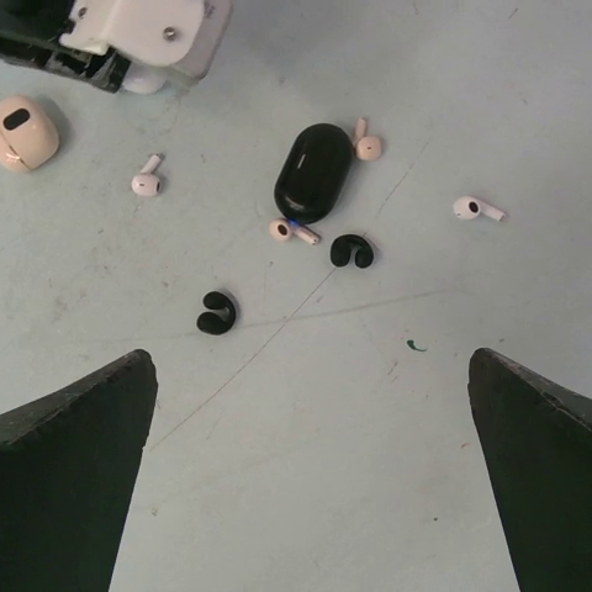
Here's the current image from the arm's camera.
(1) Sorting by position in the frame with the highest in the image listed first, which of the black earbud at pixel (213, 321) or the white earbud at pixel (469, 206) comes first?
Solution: the white earbud
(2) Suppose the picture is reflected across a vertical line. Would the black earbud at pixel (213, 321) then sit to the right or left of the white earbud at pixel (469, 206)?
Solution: right
